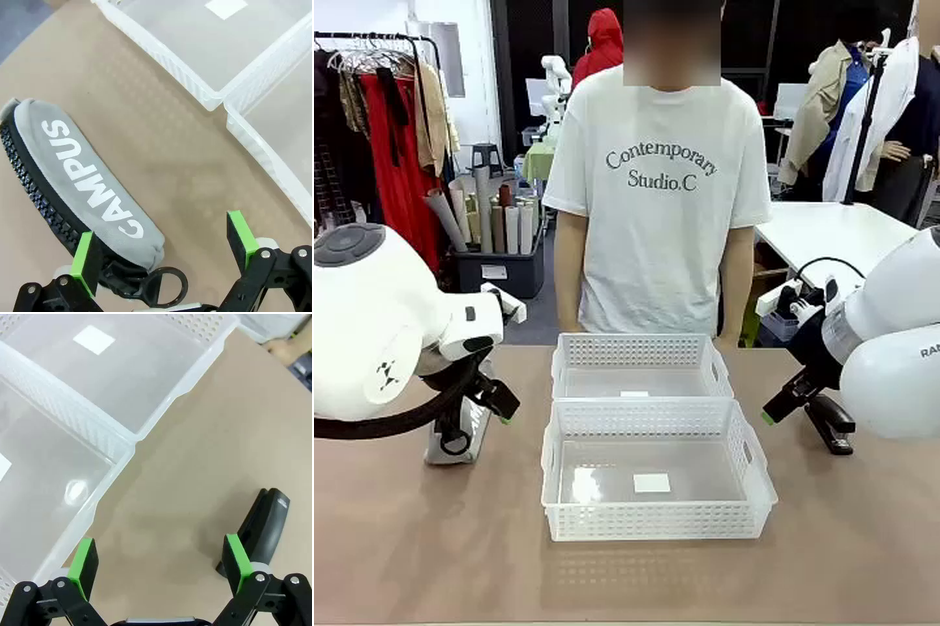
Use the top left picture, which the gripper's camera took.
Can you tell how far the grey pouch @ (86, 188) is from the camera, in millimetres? 205 mm
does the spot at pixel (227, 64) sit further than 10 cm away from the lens yes
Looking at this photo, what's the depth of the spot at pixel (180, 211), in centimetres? 24.6 cm
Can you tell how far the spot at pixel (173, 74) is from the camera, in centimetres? 25.1 cm
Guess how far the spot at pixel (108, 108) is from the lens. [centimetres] 27.1 cm
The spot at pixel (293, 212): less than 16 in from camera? yes
